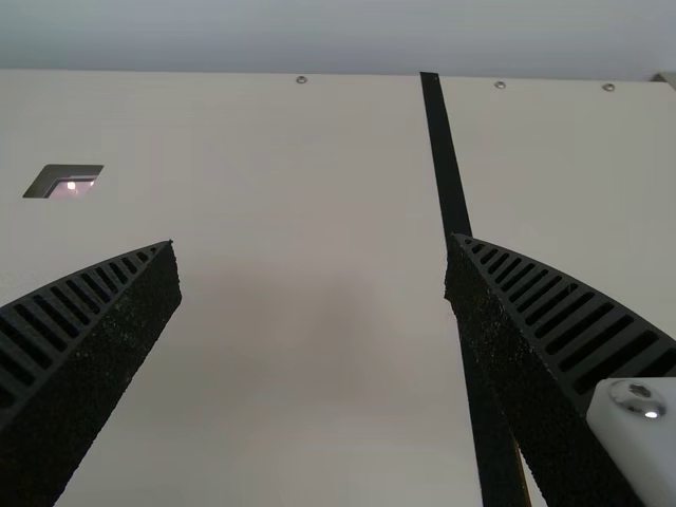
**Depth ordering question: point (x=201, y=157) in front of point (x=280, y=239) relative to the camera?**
No.

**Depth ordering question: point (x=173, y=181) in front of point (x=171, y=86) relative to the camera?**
Yes.

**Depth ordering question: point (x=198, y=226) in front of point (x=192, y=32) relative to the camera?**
Yes.

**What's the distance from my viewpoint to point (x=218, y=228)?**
Around 14.8 in.

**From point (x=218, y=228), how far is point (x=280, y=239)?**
Around 2.3 in.

